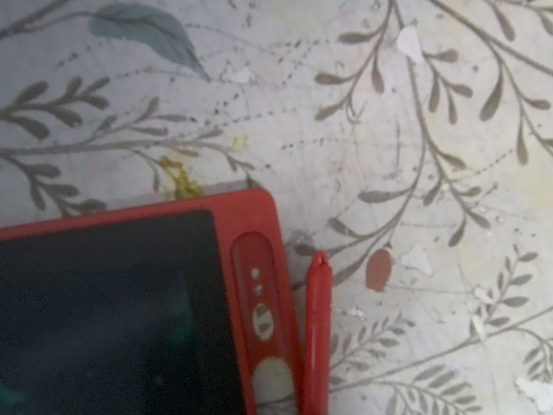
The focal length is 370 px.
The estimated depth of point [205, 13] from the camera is 9.2 centimetres.
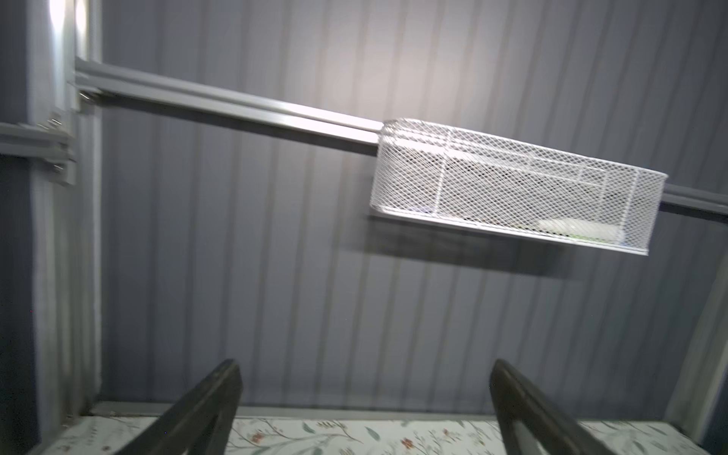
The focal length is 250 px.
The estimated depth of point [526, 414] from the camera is 7.5 centimetres.
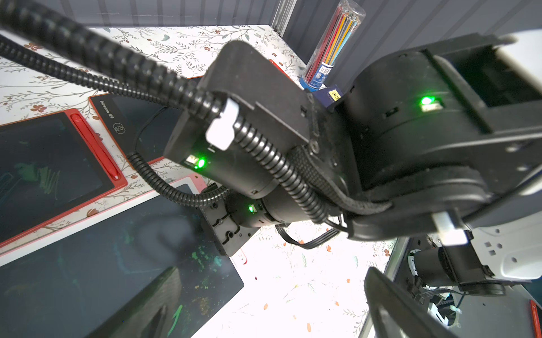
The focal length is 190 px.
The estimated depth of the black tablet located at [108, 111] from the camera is 29.6 centimetres.
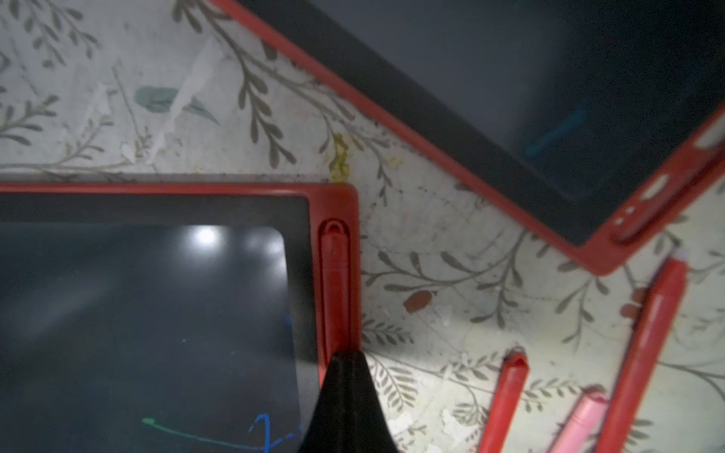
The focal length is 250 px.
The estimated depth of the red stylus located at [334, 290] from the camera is 8.5 centimetres.
